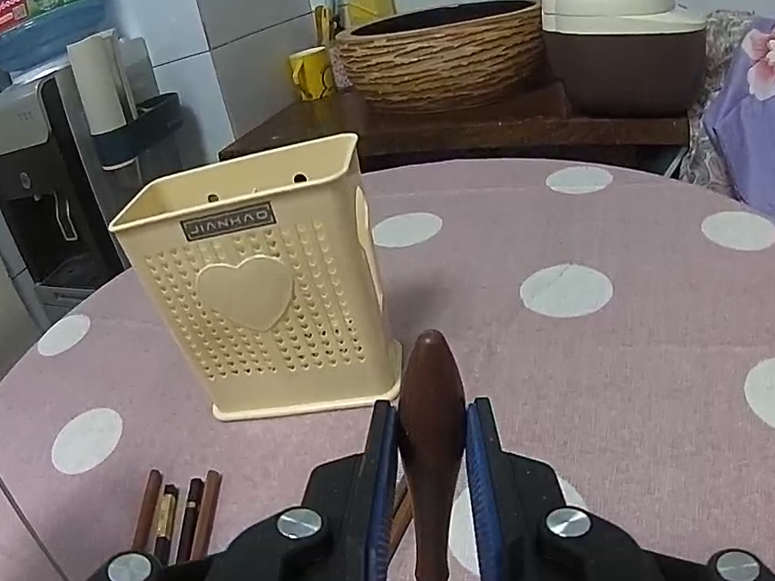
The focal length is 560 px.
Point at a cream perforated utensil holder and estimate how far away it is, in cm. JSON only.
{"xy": [255, 251], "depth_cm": 28.4}
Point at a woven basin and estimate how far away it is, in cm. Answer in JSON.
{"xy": [462, 54], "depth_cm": 78.5}
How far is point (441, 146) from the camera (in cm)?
81.9
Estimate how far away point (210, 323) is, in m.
0.312
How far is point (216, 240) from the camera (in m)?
0.278
